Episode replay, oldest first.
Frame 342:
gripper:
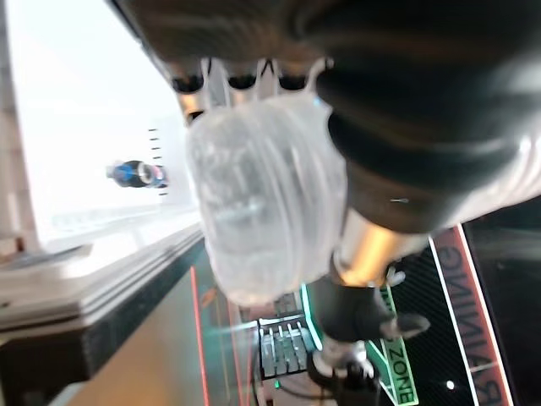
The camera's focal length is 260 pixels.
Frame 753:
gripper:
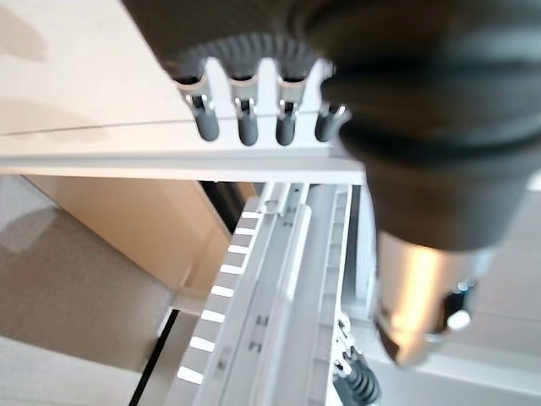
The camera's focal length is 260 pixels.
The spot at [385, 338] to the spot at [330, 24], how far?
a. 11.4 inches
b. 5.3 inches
b. 5.3 inches
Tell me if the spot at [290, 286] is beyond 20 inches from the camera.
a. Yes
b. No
b. No
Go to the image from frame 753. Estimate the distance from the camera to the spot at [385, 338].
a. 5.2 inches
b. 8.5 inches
a. 5.2 inches
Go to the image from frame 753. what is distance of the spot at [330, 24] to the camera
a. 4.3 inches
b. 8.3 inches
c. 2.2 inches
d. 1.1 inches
c. 2.2 inches
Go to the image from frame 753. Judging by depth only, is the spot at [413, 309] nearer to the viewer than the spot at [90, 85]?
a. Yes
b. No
a. Yes
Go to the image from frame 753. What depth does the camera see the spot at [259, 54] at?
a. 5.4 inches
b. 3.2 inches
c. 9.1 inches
b. 3.2 inches
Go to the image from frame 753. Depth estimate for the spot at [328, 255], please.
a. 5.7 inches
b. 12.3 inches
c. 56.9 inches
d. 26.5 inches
b. 12.3 inches
